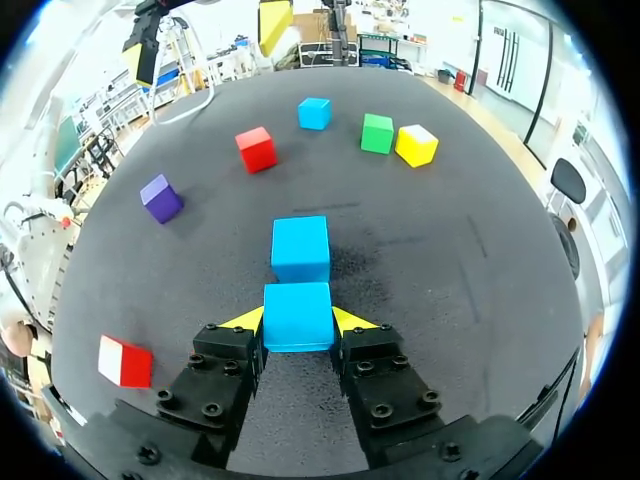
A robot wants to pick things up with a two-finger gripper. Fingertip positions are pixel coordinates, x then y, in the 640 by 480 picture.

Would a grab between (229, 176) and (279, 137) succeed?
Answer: Yes

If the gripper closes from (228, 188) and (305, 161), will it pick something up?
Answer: No

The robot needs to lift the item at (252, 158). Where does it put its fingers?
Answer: [[233, 165], [281, 146]]

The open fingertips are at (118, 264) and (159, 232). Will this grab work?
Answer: No

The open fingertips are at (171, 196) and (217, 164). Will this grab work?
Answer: No

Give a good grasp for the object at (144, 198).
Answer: [[147, 220], [182, 188]]

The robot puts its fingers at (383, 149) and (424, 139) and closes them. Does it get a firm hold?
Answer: No

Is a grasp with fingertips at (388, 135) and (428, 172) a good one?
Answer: No

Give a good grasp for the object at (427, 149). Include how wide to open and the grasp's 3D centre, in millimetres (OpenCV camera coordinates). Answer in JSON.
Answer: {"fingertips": [[405, 160], [439, 157]], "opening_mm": 47, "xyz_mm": [117, -73, 177]}

